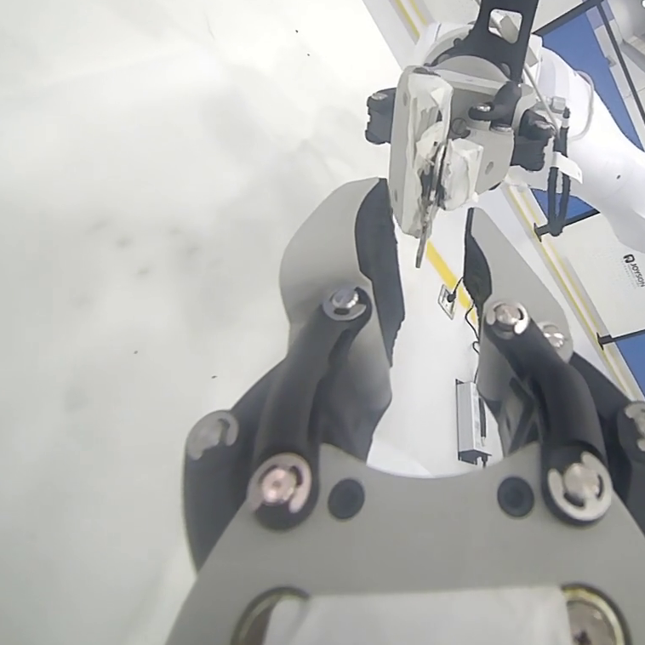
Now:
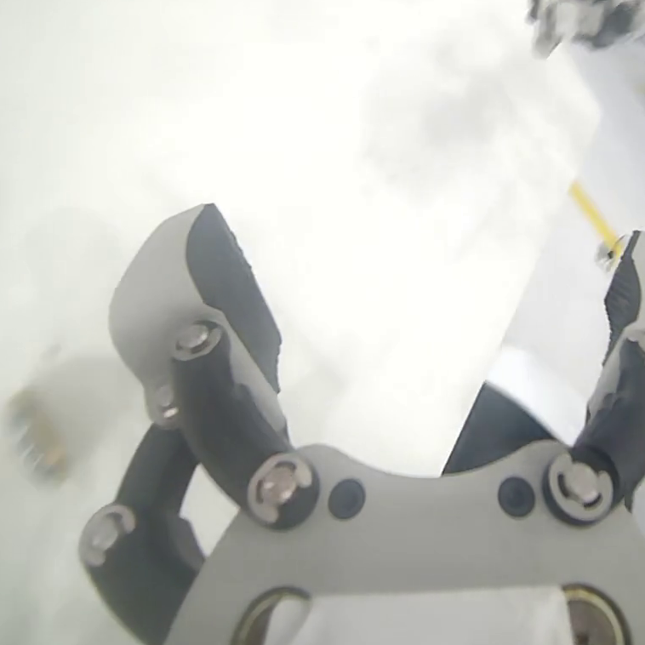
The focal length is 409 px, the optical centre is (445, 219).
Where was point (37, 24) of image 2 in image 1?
out of view
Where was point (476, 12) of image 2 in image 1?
[310, 27]
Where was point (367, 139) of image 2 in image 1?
[97, 202]
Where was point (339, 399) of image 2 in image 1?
out of view
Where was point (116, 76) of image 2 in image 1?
out of view
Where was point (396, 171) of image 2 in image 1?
[157, 256]
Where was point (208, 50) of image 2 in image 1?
out of view
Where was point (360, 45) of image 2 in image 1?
[105, 38]
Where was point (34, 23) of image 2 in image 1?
out of view
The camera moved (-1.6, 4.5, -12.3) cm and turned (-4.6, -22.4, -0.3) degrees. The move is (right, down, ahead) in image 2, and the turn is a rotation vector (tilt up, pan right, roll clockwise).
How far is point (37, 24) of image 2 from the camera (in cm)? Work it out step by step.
In image 1: out of view, so can't triangulate
Depth by eye ≈ 23.1 cm
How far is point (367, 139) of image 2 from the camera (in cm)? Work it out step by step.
In image 1: (97, 202)
Lens distortion: too large to triangulate
Depth by eye ≈ 37.1 cm
